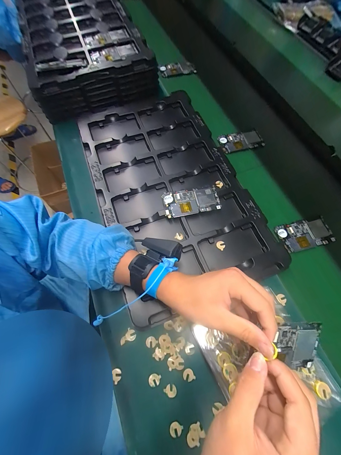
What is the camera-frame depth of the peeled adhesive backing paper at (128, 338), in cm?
33.3
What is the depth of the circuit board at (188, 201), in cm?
42.1
